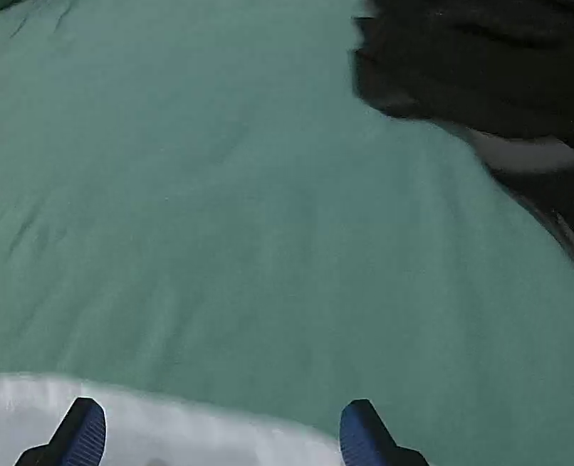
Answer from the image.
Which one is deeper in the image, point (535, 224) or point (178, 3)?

Point (178, 3) is further.

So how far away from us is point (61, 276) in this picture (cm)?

21.9 centimeters, roughly.

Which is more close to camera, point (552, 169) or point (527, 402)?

It's point (527, 402).

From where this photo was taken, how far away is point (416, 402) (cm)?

16.6 centimeters.

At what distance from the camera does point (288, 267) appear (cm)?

Point (288, 267) sits about 21.5 centimeters away.

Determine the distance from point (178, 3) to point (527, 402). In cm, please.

It comes to 58.6 centimeters.

